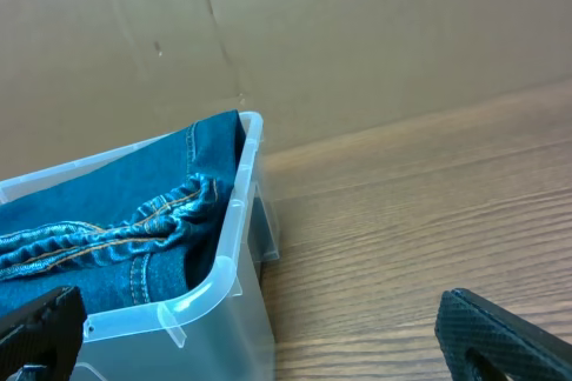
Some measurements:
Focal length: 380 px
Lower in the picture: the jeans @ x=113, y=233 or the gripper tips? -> the gripper tips
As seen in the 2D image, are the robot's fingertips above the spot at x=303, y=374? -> yes
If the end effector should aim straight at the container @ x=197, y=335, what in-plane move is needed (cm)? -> left by 3.4 centimeters / down by 9.4 centimeters
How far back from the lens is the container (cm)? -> 20.2 centimeters
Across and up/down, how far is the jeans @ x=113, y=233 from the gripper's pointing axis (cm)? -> left by 9.5 centimeters / down by 6.8 centimeters
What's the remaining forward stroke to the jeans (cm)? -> 13.2 centimeters
